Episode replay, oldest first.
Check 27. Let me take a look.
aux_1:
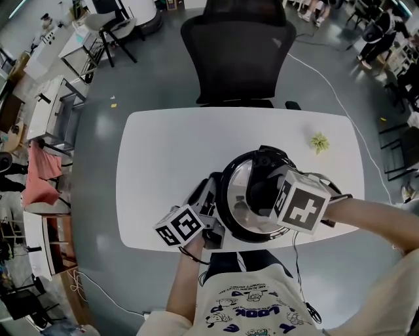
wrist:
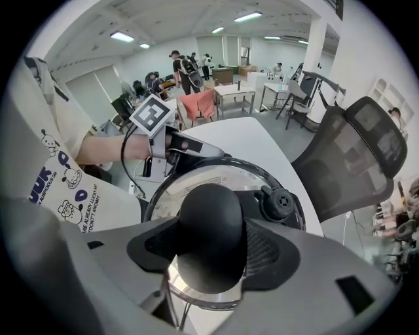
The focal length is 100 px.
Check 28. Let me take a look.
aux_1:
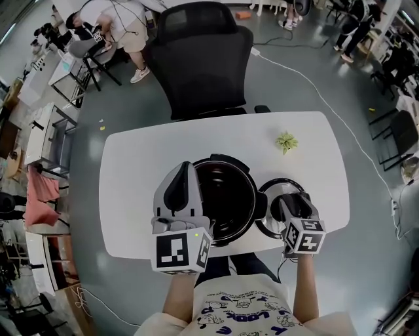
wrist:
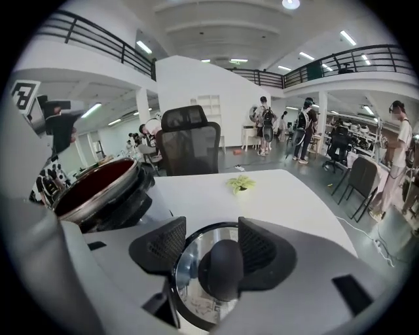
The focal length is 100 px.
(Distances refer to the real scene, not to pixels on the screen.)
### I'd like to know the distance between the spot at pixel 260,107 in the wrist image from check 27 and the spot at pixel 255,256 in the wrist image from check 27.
around 298.5 centimeters

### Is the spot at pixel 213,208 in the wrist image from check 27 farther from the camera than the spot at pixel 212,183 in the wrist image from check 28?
no

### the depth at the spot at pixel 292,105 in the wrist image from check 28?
around 388.8 centimeters

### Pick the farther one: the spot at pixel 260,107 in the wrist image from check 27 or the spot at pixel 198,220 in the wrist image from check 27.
the spot at pixel 260,107 in the wrist image from check 27

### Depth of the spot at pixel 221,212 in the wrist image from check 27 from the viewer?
around 9.3 centimeters

